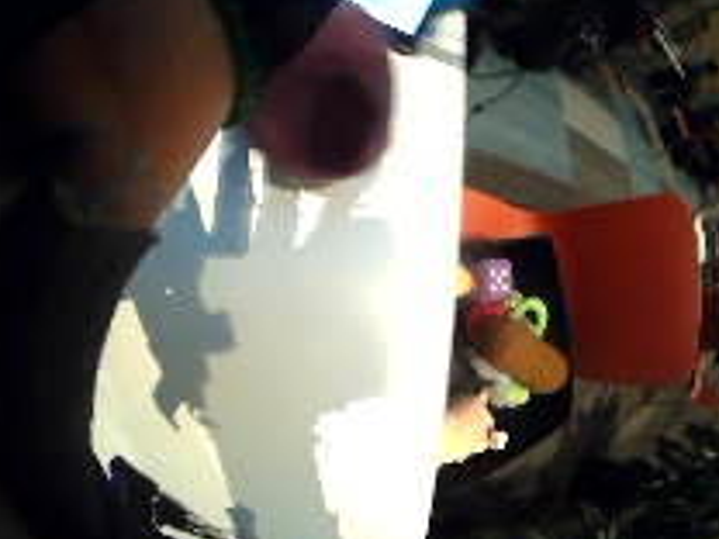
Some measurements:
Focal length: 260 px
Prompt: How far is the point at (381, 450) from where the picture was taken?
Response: 16.6cm

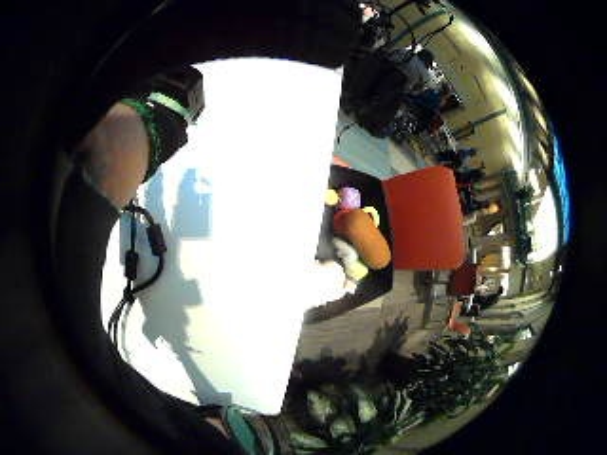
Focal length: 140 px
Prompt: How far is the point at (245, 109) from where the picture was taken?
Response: 13.0cm

